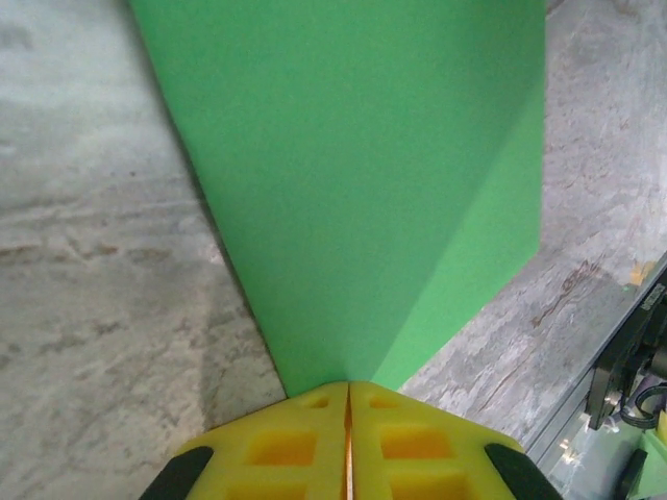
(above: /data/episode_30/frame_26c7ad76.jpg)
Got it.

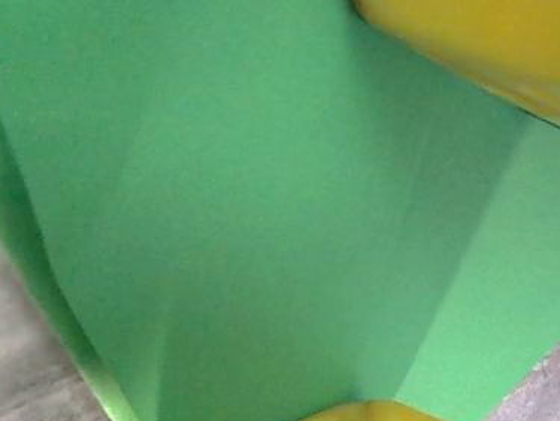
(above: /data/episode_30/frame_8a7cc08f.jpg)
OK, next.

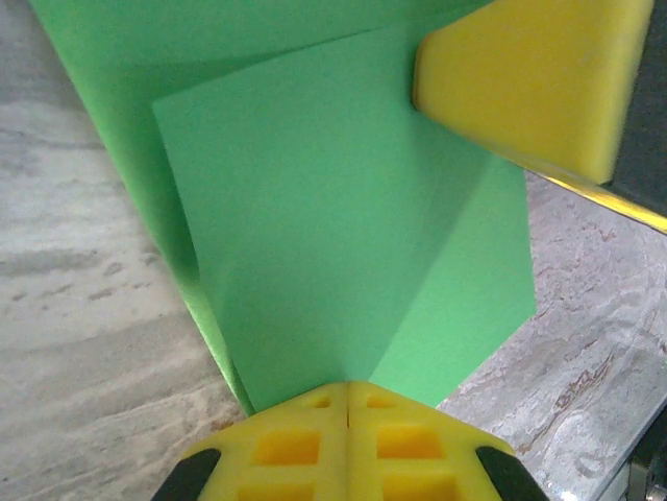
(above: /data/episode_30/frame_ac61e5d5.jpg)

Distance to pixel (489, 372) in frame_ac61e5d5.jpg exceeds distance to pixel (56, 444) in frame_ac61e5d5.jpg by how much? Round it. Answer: 3 inches
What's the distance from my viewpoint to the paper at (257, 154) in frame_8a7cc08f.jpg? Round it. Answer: 3 inches
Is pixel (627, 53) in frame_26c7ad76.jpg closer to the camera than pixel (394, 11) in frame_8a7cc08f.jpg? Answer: no
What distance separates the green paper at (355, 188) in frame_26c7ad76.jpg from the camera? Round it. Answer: 3 inches
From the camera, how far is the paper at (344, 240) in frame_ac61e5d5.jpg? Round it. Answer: 3 inches
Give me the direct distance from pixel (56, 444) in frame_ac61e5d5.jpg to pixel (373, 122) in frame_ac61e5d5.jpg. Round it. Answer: 3 inches
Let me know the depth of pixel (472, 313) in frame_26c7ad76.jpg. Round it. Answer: 5 inches
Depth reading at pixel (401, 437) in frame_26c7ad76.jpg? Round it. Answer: 3 inches
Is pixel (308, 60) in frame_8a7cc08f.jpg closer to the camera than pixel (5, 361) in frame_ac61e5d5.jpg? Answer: no
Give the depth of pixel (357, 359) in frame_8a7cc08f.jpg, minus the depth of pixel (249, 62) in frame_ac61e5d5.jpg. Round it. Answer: 1 inch
